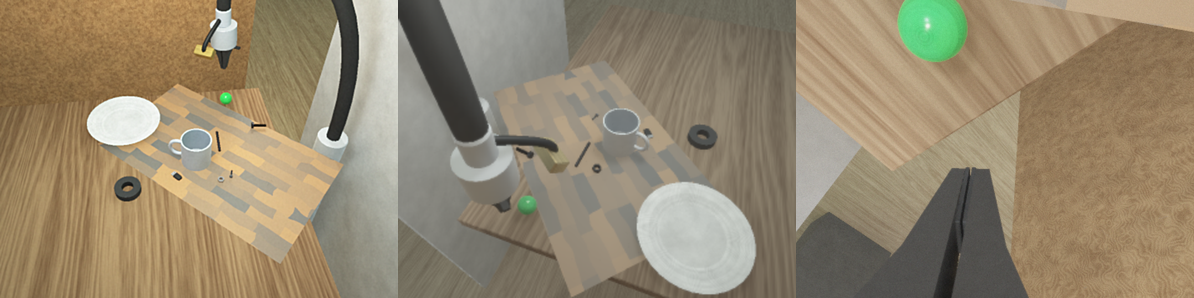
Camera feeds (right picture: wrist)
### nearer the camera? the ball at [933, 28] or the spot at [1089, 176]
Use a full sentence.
Comparing how far the ball at [933, 28] and the spot at [1089, 176] are from the camera, the nearer is the ball at [933, 28].

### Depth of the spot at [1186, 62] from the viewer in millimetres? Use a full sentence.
The spot at [1186, 62] is at a depth of 439 millimeters.

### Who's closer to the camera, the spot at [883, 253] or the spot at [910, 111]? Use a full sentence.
Weighing the spot at [883, 253] against the spot at [910, 111] for camera distance, the nearer is the spot at [910, 111].

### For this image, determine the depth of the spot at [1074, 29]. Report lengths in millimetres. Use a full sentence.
The spot at [1074, 29] lies at roughly 187 millimeters from the camera.

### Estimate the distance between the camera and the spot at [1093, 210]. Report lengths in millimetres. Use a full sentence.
The spot at [1093, 210] has a depth from the camera of 358 millimeters.

